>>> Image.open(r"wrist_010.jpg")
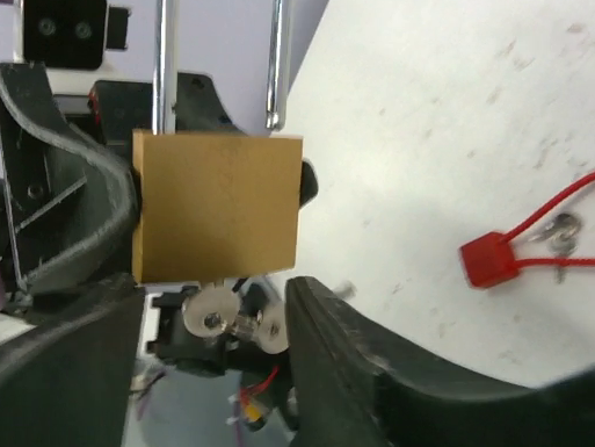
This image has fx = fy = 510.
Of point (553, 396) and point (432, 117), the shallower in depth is point (553, 396).
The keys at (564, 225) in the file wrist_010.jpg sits 0.357 m from the camera.
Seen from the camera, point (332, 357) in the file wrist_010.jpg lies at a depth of 0.092 m.
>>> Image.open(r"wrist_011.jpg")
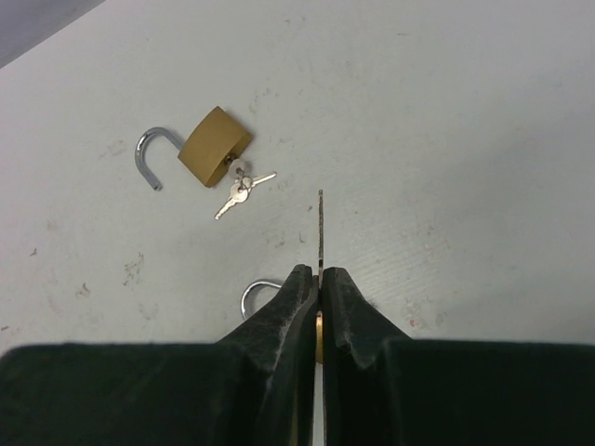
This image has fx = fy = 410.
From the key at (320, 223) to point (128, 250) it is 0.214 m.
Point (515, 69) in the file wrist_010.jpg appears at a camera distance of 0.422 m.
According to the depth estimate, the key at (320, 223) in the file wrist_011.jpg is 0.357 m from the camera.
